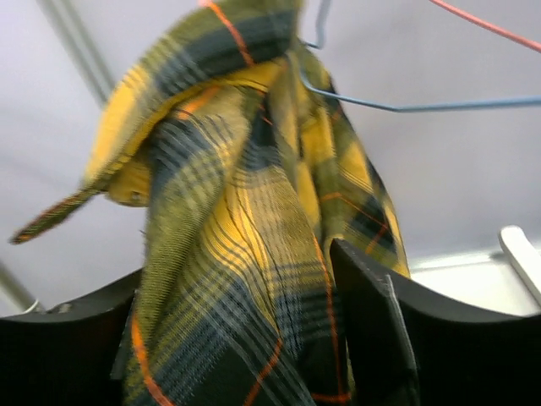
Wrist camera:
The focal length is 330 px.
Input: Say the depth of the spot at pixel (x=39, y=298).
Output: About 38.5 centimetres.
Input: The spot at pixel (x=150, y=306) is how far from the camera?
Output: About 8.2 centimetres.
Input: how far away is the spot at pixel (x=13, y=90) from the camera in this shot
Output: About 40.2 centimetres.
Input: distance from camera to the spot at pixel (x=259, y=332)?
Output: About 8.8 centimetres.
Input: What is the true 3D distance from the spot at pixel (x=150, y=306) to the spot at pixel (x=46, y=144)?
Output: About 45.1 centimetres.
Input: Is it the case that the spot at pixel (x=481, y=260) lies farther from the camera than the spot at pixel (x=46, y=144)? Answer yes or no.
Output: Yes.
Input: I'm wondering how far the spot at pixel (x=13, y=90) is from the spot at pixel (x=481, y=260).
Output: About 68.1 centimetres.
